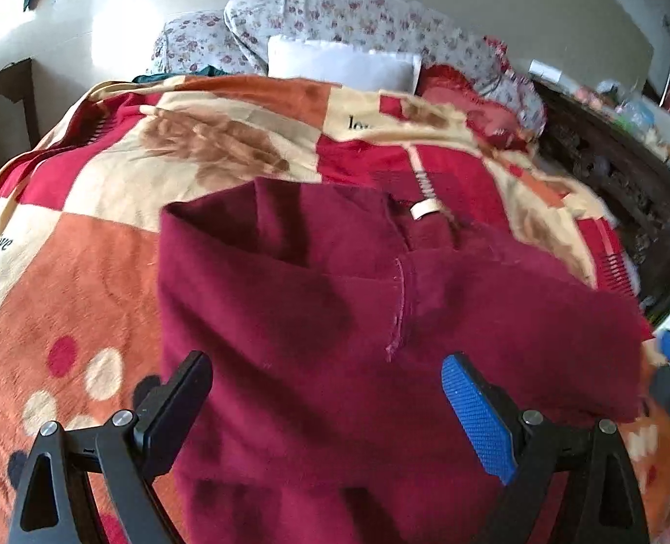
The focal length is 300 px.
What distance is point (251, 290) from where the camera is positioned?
16.3 centimetres

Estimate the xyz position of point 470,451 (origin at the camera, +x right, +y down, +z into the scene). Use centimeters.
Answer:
(7.9, 10.4, 13.9)

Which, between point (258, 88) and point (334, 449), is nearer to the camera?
point (334, 449)

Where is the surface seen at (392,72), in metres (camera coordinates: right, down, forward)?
(0.151, -0.507, 0.630)

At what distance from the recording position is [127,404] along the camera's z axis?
139 millimetres

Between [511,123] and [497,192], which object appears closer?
[497,192]

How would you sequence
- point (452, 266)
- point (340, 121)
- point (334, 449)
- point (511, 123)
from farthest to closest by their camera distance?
point (511, 123) > point (340, 121) > point (452, 266) > point (334, 449)

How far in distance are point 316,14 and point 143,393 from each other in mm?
909

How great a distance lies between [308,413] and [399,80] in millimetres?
773

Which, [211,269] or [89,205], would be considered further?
[89,205]

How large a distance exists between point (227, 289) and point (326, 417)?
0.088 m

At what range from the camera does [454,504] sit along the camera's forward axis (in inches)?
4.75

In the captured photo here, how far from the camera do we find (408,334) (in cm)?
17.1

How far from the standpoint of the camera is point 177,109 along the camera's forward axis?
1.003 feet

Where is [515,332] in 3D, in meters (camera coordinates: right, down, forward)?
(0.126, 0.042, 0.179)

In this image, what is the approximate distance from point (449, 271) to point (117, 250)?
0.250 m

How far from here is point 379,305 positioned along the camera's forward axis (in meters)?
0.191

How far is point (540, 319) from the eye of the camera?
183 millimetres

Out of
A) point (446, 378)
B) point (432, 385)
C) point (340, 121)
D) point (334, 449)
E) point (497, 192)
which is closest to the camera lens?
point (446, 378)

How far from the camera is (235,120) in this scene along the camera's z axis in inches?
12.42

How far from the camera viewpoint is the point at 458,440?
5.62 inches

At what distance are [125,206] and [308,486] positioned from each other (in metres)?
0.244
